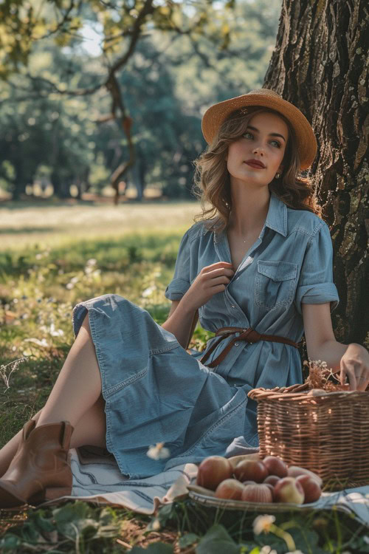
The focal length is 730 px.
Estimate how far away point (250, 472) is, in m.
2.537
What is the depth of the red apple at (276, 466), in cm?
255.3
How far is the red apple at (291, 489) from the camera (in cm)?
238.7
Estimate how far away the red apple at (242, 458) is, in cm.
285.3
